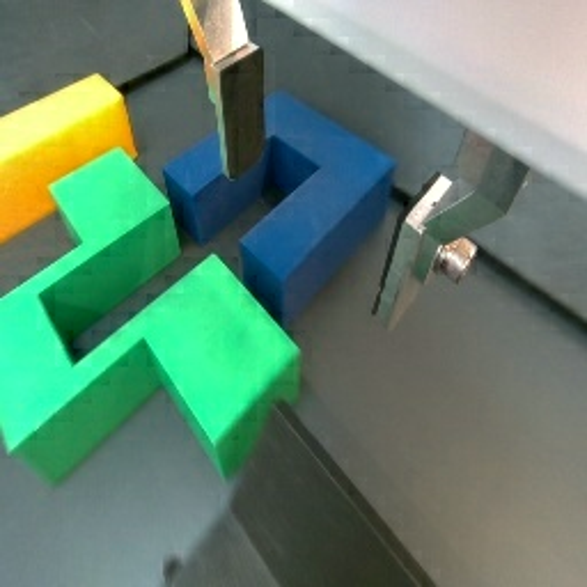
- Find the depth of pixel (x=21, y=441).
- It's about 13.2 centimeters away.
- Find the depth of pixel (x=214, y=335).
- It's about 15.4 centimeters away.
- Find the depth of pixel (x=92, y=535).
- It's about 14.3 centimeters away.
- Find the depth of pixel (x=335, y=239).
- It's about 19.5 centimeters away.
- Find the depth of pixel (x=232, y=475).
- It's about 15.5 centimeters away.
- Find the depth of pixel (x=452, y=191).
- It's about 10.3 centimeters away.
